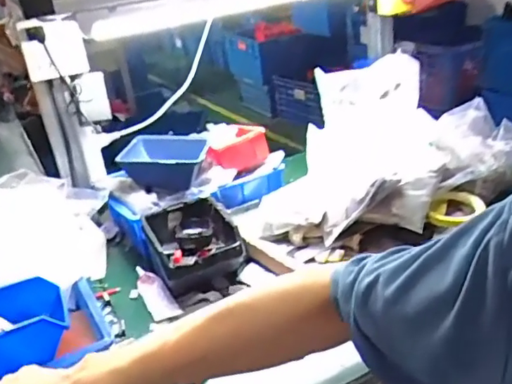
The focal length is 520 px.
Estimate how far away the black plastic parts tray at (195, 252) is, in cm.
79.5
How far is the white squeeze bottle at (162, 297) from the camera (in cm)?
76.4
